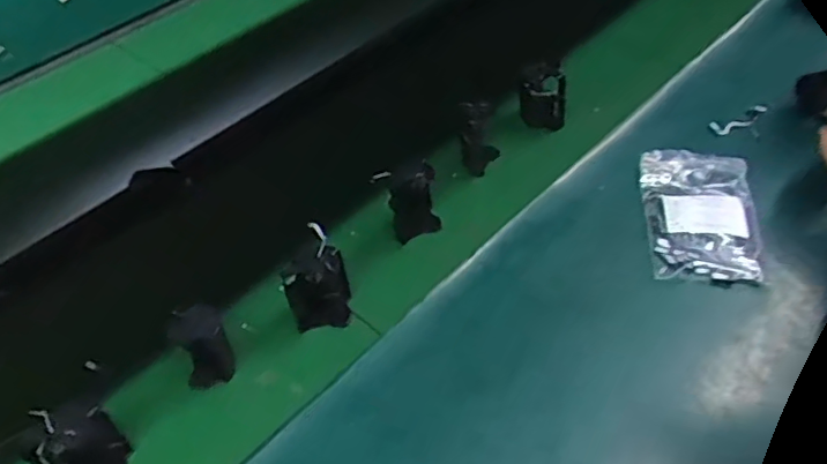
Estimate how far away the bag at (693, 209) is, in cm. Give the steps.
Edges: (700, 153), (700, 280)
Real size ≈ 11.6 cm
Apparent size = 280 - 153 = 127 px
Focal length ≈ 670 px
Depth = focal length × real size / apparent size = 670 × 11.6 / 127 = 61.2 cm
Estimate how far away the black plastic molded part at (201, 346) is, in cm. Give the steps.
Edges: (189, 307), (214, 385)
Real size ≈ 6.6 cm
Apparent size = √((214 - 189)² + (385 - 307)²) = 82 px
Depth = focal length × real size / apparent size = 670 × 6.6 / 82 = 53.9 cm
